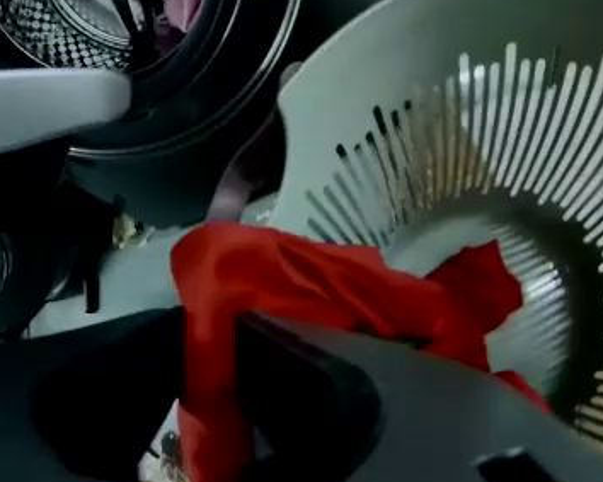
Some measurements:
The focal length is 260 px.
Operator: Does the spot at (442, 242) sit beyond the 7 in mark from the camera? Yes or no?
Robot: yes
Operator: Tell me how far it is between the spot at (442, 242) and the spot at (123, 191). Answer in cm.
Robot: Best guess: 52.6 cm.
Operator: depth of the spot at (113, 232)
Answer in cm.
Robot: About 65.2 cm from the camera.
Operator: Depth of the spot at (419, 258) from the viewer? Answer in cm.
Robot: Approximately 35.8 cm.
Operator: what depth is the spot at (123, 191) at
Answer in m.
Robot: About 0.395 m from the camera.
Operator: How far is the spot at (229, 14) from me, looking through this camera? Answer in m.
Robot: Maybe 0.200 m.
